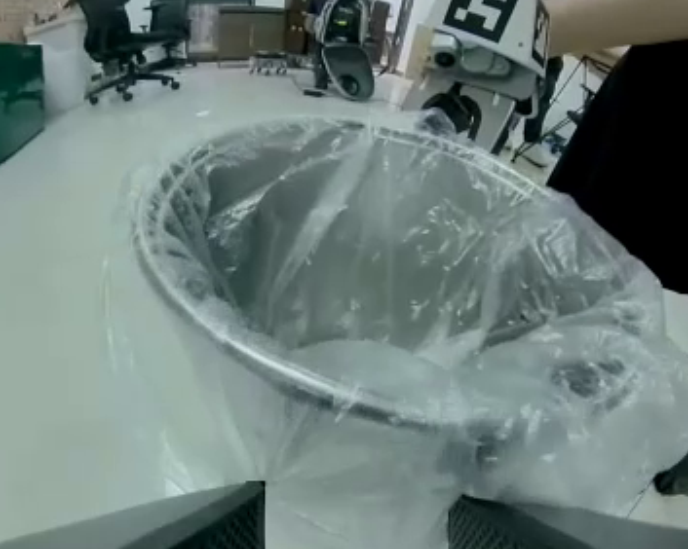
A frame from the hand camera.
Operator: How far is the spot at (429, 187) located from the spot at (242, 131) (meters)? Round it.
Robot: roughly 0.14 m
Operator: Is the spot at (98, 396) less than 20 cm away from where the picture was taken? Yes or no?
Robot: No.
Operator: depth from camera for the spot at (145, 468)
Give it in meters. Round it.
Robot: Around 0.26 m.
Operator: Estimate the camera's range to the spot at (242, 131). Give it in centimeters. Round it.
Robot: It's 19 cm away.
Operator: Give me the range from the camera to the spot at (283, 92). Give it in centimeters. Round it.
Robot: The camera is 200 cm from the spot at (283, 92).
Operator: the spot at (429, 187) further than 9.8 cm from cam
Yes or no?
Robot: Yes.
